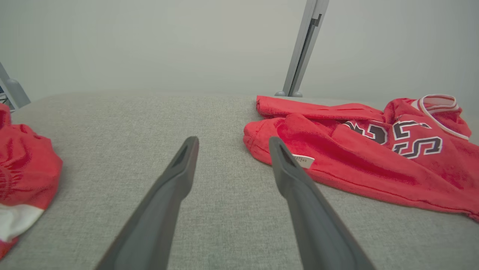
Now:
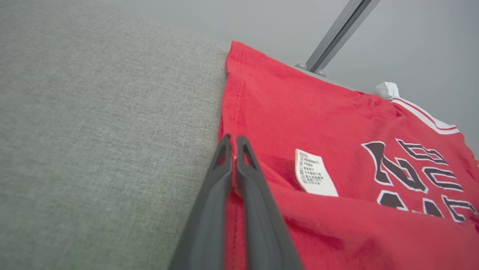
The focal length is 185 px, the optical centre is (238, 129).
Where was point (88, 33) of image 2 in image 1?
[135, 111]
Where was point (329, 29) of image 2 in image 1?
[290, 62]
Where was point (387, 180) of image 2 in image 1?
hidden
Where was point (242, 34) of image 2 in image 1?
[227, 84]
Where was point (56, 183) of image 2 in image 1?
[151, 179]
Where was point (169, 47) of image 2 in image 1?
[183, 106]
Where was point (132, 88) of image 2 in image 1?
[171, 132]
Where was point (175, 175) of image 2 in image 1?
[207, 166]
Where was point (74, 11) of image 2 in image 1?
[121, 100]
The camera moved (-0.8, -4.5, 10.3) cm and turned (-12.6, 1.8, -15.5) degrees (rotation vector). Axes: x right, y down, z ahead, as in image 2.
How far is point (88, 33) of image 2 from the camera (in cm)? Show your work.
Match in image 1: (135, 111)
Lens distortion: too large to triangulate
Depth ≈ 17.3 cm
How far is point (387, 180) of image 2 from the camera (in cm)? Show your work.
Match in image 1: hidden, so can't triangulate
Depth ≈ 16.3 cm
